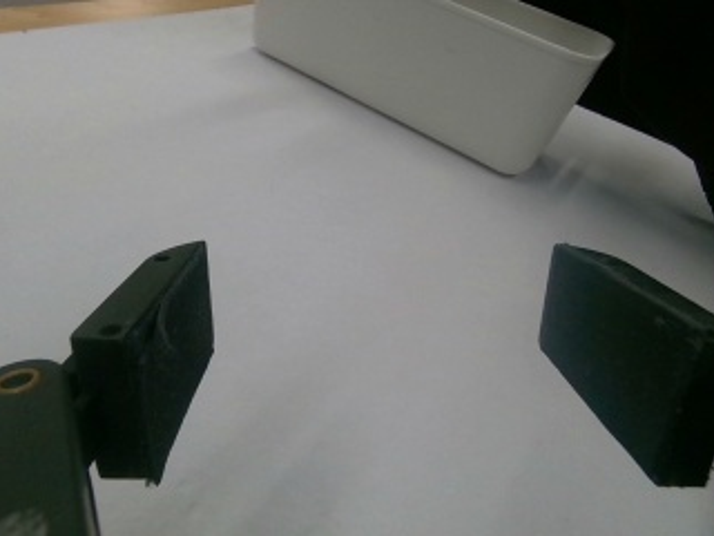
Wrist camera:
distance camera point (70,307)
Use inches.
7.2in.
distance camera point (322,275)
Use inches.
9.3in.
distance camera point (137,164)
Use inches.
10.3in.
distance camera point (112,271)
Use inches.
8.0in.
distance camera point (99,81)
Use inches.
12.5in.
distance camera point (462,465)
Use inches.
7.2in.
